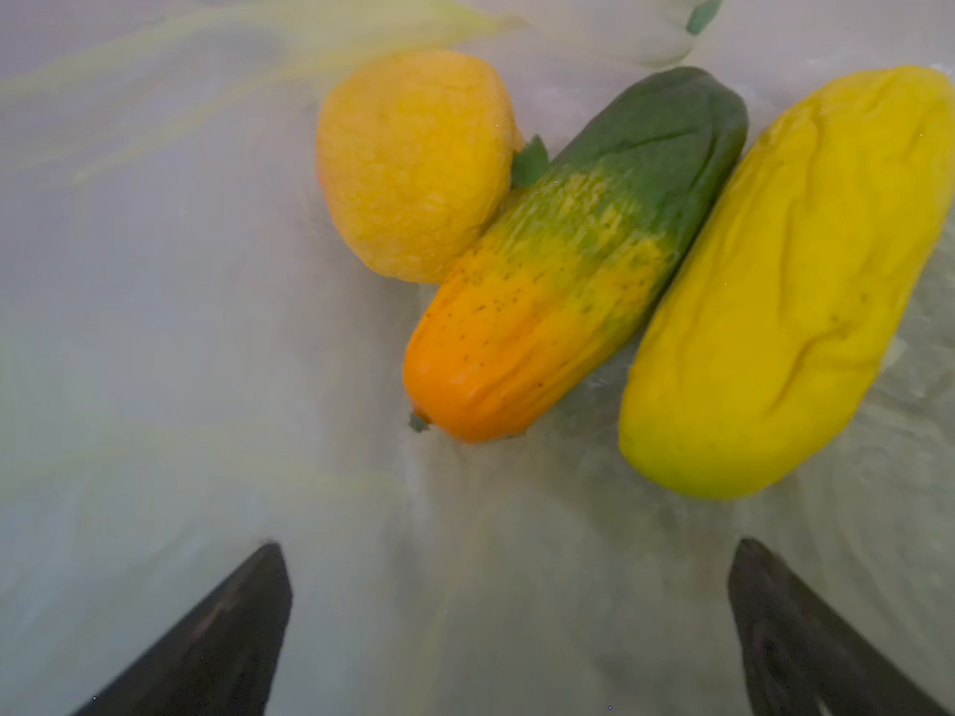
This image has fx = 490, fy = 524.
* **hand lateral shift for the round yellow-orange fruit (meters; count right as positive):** -0.021
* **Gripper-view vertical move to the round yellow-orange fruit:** up
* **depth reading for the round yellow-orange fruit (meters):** 0.125
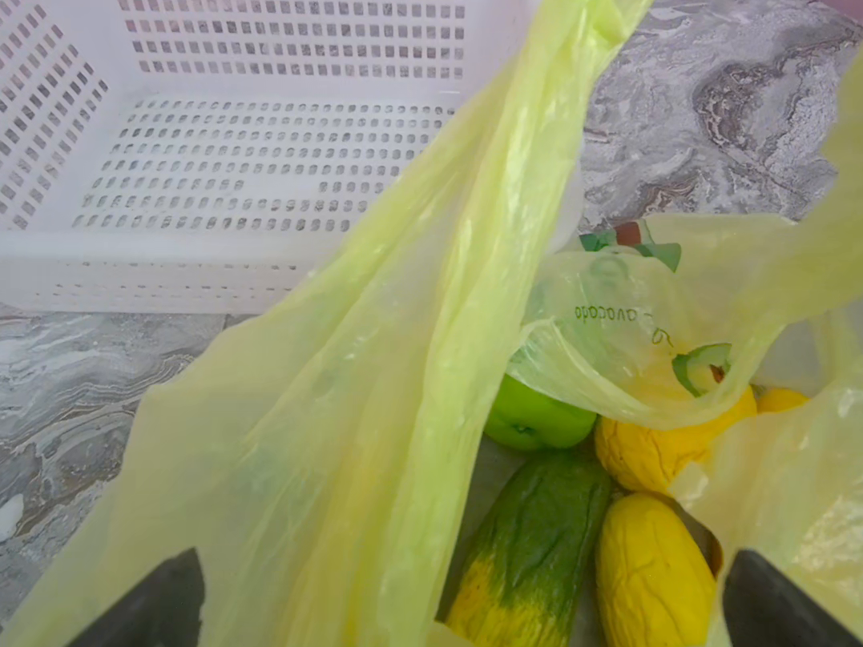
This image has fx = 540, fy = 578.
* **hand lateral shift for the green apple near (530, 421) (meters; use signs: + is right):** 0.032
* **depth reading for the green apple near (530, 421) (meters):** 0.231
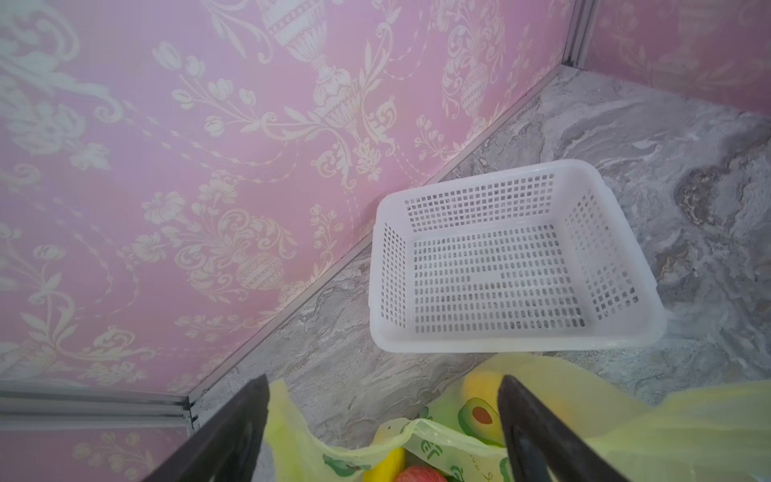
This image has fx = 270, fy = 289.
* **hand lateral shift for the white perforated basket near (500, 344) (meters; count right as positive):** 0.148
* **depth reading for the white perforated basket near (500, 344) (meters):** 0.332
